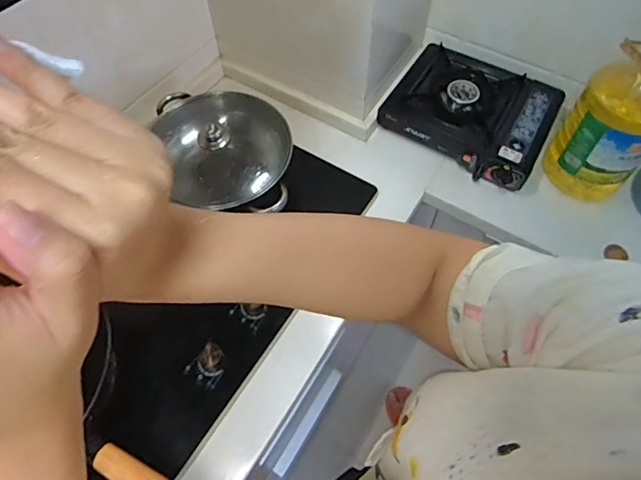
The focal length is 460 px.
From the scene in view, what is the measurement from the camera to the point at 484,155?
867 millimetres

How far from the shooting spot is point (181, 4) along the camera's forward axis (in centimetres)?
91.1

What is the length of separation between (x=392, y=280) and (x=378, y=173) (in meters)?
0.67

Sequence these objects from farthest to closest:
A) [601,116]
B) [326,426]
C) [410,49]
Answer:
[326,426]
[410,49]
[601,116]

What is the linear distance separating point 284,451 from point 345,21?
893mm

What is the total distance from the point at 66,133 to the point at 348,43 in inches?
29.69

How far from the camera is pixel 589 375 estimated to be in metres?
0.24

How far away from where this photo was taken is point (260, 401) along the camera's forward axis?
1.45 meters

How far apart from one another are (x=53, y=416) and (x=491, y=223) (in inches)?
31.84

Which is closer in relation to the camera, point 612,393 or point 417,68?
point 612,393

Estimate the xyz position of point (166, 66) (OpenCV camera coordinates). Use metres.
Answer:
(-0.334, -0.377, 0.965)

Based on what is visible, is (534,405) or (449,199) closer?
(534,405)

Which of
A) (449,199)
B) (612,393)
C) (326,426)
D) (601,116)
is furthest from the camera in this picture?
(326,426)

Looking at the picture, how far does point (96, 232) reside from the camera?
168 mm

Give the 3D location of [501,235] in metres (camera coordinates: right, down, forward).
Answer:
(0.346, -0.011, 0.878)

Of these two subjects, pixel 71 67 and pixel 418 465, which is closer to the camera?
pixel 71 67

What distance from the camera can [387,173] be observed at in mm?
989

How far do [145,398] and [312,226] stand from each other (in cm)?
52.6

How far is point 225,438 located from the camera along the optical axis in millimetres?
1426

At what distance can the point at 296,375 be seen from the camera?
4.806 ft

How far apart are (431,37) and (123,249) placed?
1.01m

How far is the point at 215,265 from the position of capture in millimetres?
281

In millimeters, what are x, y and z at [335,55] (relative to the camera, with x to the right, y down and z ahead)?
(30, -370, 885)
